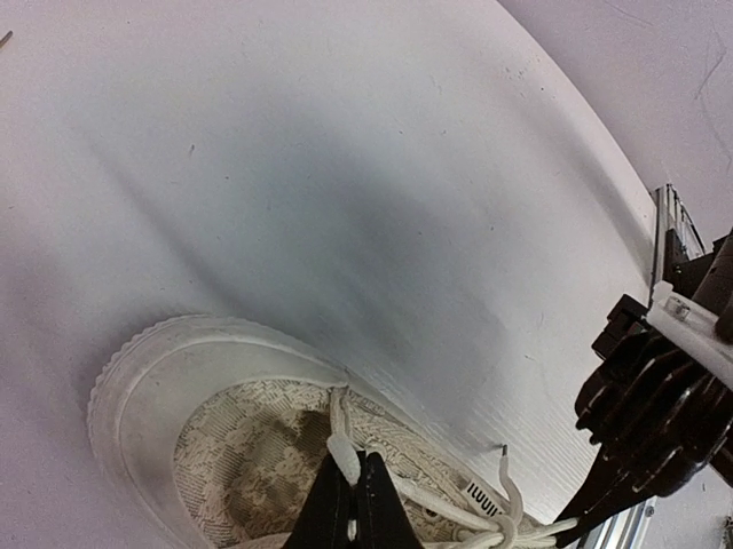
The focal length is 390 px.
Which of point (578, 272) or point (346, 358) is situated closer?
point (346, 358)

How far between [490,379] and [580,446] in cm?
11.4

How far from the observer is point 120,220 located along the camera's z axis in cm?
15.4

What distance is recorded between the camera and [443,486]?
125 mm

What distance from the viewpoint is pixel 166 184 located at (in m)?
0.168

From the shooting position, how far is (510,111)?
32.7cm

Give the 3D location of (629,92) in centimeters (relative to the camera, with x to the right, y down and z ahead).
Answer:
(38.3, -24.7, 41.8)

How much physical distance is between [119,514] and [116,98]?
0.199 metres

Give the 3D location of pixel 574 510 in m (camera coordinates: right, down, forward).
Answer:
(0.092, 0.103, 0.125)

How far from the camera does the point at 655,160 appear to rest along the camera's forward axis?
0.452 m

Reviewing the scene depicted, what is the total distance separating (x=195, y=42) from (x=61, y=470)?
238mm

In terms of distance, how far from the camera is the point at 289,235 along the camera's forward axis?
189 mm

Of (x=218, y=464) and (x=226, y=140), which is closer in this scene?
(x=218, y=464)

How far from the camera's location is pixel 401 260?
0.706ft

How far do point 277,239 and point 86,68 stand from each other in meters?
0.152

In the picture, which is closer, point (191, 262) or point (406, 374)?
point (191, 262)

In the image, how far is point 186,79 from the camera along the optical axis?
7.43 inches
